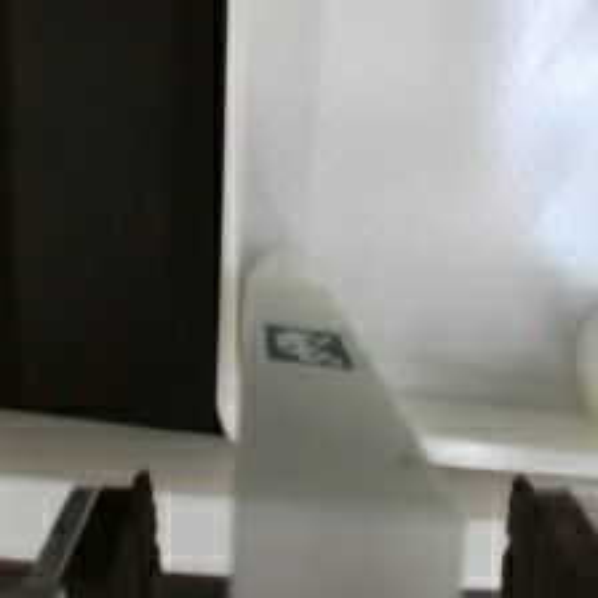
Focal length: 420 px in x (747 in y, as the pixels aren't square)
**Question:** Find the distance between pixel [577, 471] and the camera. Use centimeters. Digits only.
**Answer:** 20.5

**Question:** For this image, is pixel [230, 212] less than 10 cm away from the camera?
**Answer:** No.

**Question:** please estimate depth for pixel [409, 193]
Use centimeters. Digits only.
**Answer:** 18.7

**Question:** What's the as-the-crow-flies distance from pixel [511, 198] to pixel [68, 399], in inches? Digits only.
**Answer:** 8.0

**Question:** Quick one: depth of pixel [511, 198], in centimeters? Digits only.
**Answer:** 19.3

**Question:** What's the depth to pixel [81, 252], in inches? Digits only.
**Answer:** 6.9

